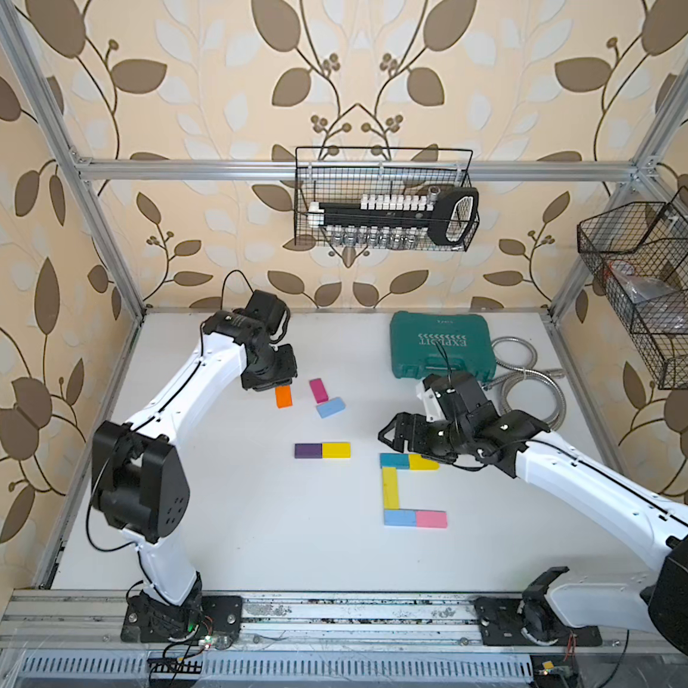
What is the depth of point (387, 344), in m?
1.142
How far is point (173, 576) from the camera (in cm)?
60.0
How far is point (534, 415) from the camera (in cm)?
100.0
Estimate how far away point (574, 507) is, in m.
0.518
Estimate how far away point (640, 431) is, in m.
0.945
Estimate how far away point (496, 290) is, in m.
1.208
